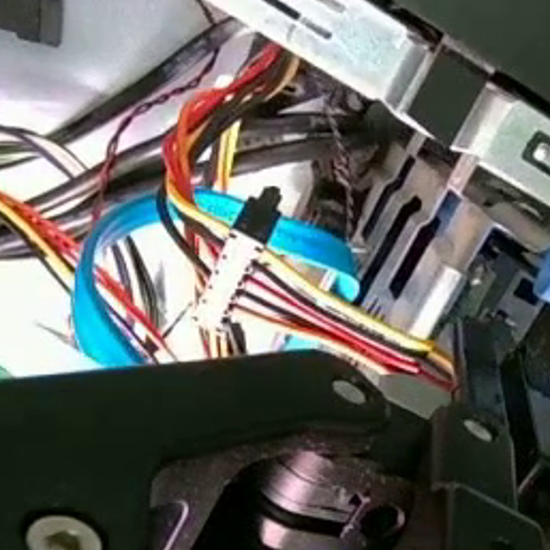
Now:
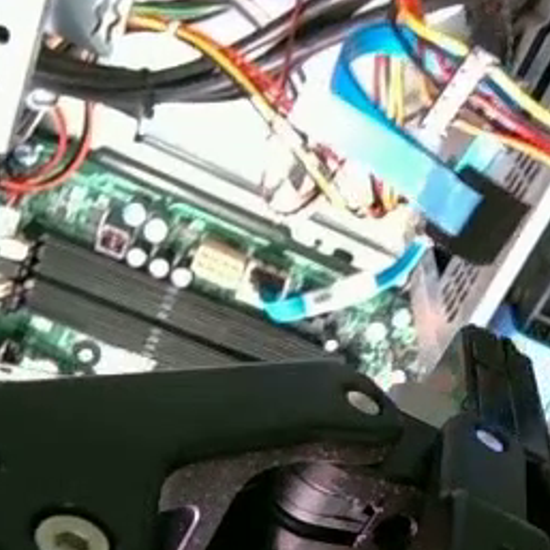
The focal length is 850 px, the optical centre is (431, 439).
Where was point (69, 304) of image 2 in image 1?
out of view
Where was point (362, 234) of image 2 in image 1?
hidden
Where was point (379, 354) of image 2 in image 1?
hidden
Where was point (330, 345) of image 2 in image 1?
hidden
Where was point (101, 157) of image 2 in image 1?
out of view
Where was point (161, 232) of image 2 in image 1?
out of view
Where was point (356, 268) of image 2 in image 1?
hidden
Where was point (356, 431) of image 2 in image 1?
on the gripper
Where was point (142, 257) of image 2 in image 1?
out of view
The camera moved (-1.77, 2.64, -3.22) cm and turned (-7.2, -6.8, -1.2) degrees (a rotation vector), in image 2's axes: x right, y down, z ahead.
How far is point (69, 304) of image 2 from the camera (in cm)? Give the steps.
Same point in image 1: out of view, so can't triangulate
Depth: about 34.0 cm
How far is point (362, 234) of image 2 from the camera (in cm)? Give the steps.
Same point in image 1: hidden, so can't triangulate
Depth: about 35.1 cm
